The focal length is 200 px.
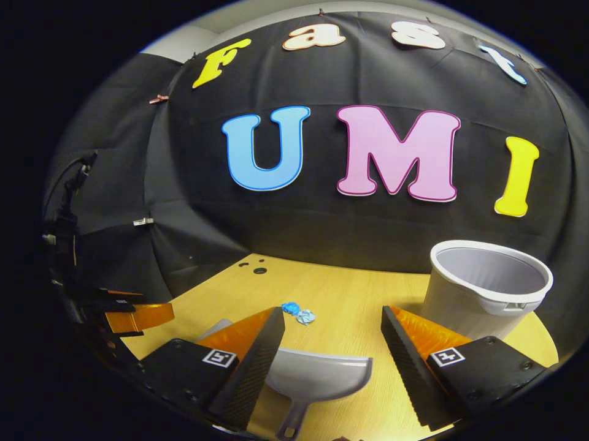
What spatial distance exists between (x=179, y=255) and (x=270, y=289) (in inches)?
19.61

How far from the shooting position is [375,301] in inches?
19.40

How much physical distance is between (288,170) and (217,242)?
0.501m

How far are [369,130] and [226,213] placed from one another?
2.206ft

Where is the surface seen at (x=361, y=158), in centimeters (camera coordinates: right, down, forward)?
(19.7, -21.5, 54.4)

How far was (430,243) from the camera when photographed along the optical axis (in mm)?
542

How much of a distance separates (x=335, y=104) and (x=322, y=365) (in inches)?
31.09

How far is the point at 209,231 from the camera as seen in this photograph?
2.799 feet

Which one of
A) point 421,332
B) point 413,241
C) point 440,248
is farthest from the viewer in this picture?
point 413,241

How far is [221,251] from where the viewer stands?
2.833ft

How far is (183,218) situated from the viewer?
813 mm

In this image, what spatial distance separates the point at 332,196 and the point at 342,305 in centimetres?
38.8

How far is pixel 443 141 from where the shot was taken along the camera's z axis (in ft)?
1.353

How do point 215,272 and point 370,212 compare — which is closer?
point 370,212

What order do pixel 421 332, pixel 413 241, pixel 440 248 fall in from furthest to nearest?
pixel 413 241
pixel 440 248
pixel 421 332

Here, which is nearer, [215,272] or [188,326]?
[188,326]

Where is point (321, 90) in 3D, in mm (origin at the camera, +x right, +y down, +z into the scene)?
(66, -493, 520)

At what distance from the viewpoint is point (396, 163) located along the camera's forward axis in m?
0.503

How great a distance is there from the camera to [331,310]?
0.479 meters

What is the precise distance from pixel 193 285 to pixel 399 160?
3.288 feet

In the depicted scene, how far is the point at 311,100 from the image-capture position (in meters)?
0.545

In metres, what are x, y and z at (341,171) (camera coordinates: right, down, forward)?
(0.143, -0.178, 0.589)

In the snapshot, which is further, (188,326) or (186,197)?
(186,197)
